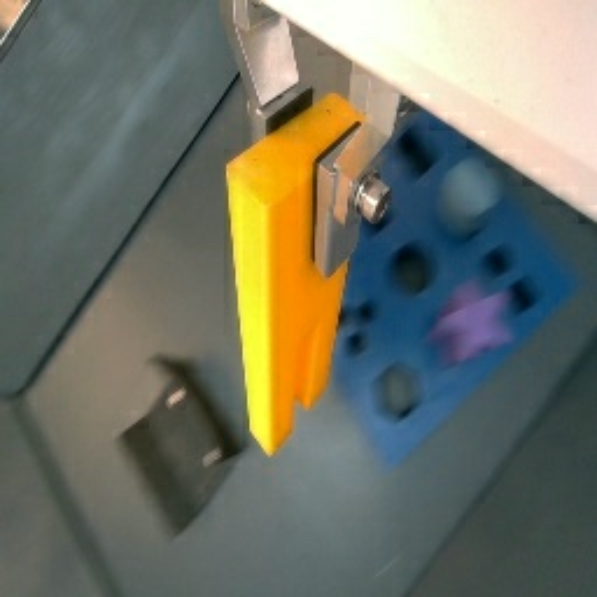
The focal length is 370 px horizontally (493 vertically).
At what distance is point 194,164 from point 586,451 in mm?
515

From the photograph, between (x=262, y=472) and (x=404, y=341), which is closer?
(x=404, y=341)

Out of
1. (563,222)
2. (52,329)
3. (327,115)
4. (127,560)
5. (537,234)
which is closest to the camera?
(327,115)

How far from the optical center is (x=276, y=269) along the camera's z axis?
0.139 metres

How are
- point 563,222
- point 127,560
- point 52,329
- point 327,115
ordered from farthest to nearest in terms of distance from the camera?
point 52,329
point 127,560
point 563,222
point 327,115

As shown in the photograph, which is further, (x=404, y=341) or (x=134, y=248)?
(x=134, y=248)

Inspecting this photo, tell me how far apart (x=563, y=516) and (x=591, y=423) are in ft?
0.239

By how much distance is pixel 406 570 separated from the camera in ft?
1.278

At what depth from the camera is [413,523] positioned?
39.4 centimetres

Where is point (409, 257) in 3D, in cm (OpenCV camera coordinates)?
(13.6, -3.6, 42.2)

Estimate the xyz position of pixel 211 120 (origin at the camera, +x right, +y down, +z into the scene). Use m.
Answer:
(-0.116, -0.193, 0.523)

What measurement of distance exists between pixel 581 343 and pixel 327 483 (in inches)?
11.58

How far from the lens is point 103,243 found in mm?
516

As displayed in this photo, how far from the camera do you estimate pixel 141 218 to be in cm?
52.9

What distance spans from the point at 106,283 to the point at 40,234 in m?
0.094

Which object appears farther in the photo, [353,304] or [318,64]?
[318,64]

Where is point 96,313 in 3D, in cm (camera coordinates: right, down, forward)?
(-28.4, 1.7, 52.6)

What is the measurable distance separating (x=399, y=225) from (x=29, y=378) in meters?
0.547

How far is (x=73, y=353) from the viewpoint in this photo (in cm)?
52.7

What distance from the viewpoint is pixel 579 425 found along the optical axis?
34.5 centimetres

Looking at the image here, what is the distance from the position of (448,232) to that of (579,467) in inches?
7.91

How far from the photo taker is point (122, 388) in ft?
1.645

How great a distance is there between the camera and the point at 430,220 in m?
0.383
